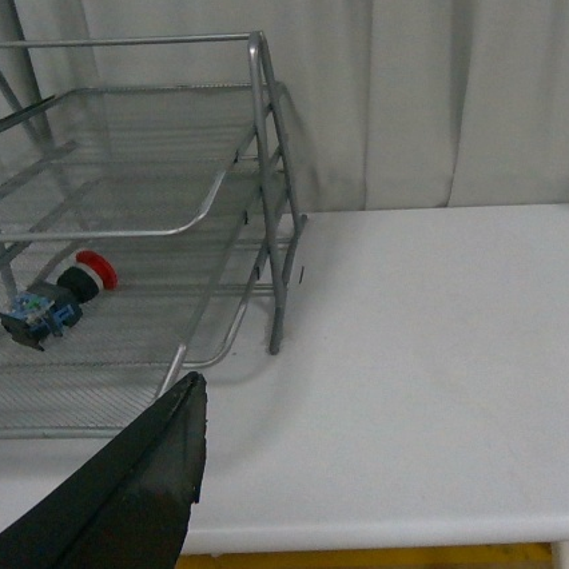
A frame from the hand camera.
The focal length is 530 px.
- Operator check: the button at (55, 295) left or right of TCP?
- Left
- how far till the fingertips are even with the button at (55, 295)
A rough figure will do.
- 244 millimetres
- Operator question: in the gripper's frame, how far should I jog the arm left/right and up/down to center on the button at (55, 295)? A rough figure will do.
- Left 232 millimetres, down 150 millimetres
